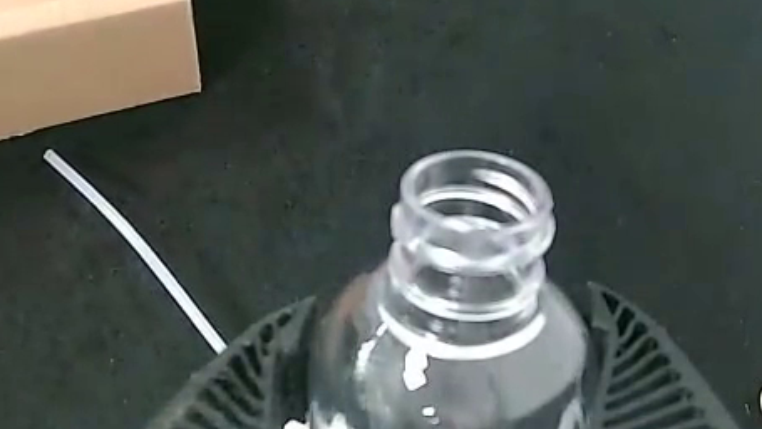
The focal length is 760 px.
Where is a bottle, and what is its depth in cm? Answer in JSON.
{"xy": [451, 354], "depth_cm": 10.6}
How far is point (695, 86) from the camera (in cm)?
26.8
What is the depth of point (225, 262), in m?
0.22
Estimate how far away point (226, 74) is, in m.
0.23
